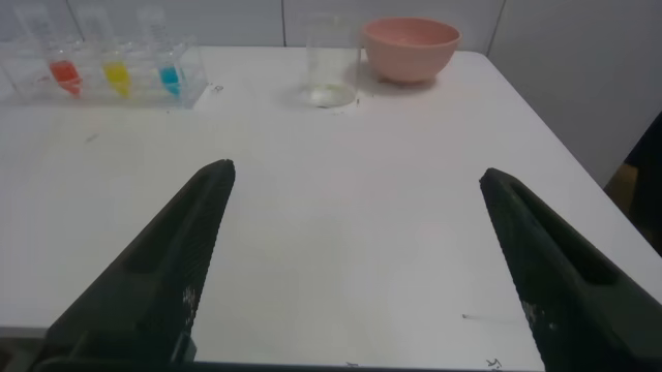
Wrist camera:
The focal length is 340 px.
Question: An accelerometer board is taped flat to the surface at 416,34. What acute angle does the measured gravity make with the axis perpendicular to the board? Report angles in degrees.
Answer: 63 degrees

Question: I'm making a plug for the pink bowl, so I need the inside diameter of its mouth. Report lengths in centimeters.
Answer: 14.2cm

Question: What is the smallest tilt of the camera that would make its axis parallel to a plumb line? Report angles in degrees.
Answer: 49 degrees

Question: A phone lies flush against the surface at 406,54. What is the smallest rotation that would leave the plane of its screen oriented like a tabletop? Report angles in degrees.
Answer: 72 degrees

